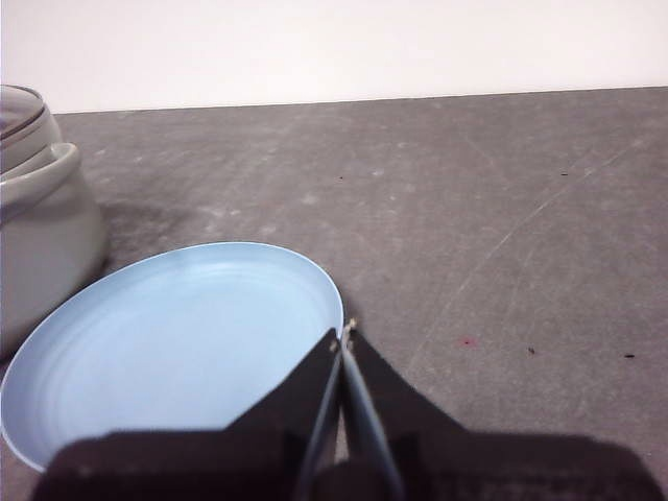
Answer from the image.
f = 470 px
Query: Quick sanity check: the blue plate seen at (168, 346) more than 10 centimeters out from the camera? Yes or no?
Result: yes
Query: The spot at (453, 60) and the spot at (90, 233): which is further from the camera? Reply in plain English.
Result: In terms of distance to the camera, between the spot at (453, 60) and the spot at (90, 233) the larger belongs to the spot at (453, 60).
